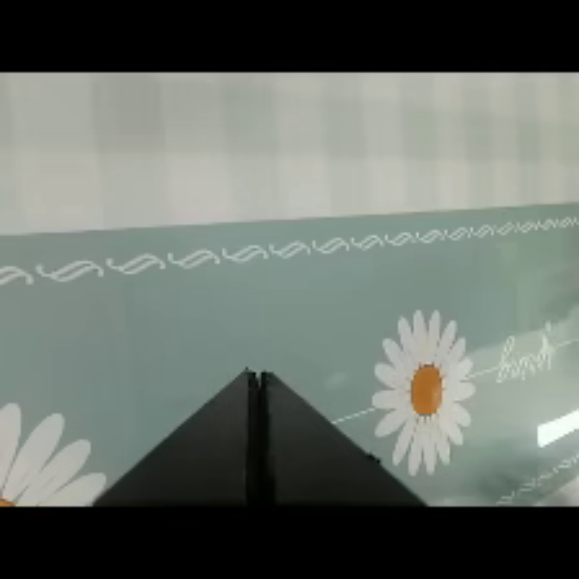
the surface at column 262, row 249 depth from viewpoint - 0.365m.
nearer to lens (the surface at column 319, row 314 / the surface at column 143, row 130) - The surface at column 143, row 130.
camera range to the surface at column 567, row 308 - 0.588m.
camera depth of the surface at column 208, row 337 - 0.342m.
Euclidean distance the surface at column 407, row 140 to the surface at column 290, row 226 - 0.129m.
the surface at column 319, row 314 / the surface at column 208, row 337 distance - 0.084m.
